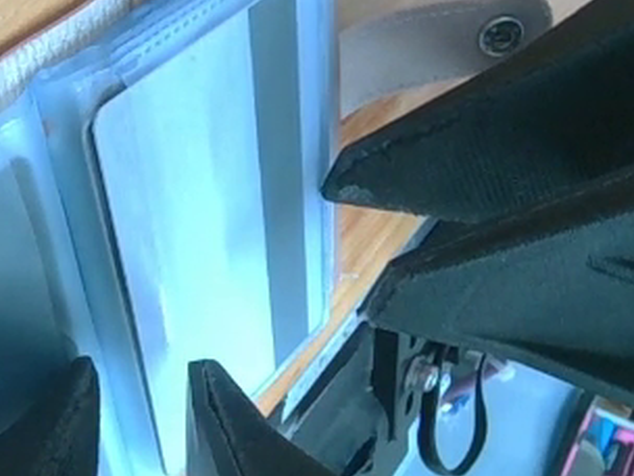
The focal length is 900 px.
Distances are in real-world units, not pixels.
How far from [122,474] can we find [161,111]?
7.3 centimetres

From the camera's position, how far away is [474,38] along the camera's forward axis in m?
0.21

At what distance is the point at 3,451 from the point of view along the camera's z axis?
9.6 cm

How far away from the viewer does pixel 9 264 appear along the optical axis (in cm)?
12.3

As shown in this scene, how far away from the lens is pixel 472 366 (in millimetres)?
350

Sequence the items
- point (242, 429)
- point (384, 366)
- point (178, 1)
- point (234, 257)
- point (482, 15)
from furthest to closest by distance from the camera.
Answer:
point (384, 366)
point (482, 15)
point (234, 257)
point (178, 1)
point (242, 429)

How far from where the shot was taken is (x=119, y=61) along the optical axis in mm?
129

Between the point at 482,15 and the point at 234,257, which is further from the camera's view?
the point at 482,15

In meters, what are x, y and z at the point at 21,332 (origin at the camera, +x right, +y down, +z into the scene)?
(-0.044, 0.014, 0.129)

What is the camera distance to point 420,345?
12.23 inches

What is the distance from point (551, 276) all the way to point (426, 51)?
7.2 cm

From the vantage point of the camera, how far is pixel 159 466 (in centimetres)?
17.3

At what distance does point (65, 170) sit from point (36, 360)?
0.097ft

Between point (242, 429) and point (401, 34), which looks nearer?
point (242, 429)

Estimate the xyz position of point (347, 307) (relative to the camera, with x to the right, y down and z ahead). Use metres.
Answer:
(0.007, 0.020, 0.265)

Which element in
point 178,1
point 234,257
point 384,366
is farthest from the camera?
point 384,366

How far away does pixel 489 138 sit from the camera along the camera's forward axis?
0.607 ft

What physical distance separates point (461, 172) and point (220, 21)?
0.07 meters

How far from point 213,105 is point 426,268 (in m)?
0.04

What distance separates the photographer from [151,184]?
0.465ft

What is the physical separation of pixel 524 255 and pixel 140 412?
0.233 feet

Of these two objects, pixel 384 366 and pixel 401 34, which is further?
pixel 384 366

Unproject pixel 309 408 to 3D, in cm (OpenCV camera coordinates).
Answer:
(-0.3, 5.0, 26.8)
